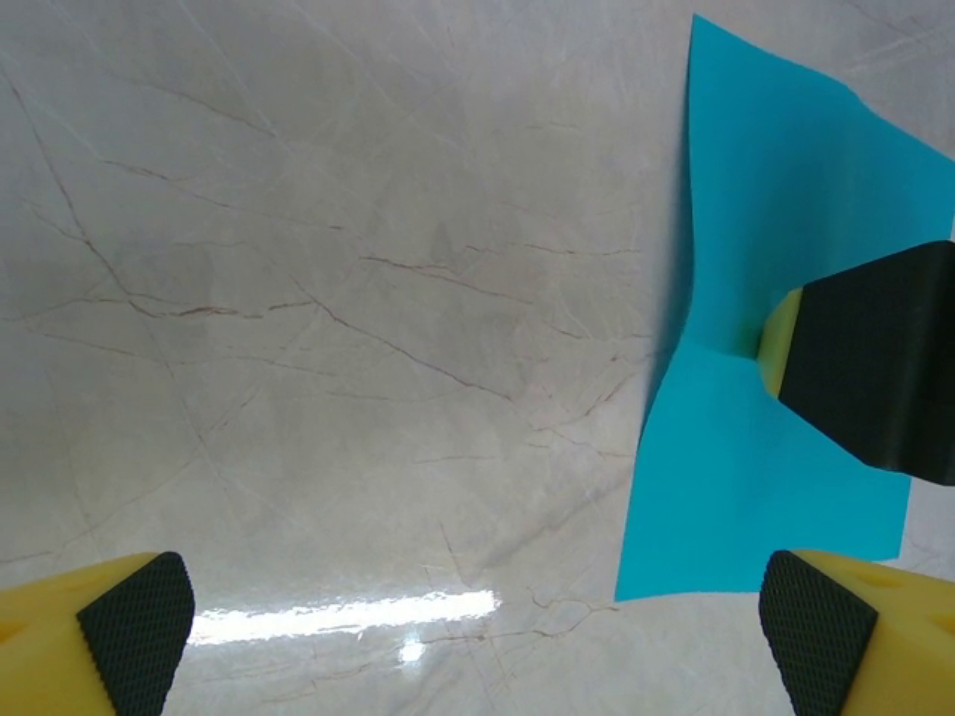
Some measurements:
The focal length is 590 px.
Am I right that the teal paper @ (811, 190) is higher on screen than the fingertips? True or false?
true

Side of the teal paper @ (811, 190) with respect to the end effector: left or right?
right

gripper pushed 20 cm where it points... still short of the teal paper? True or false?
false

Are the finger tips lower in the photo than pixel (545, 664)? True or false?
false

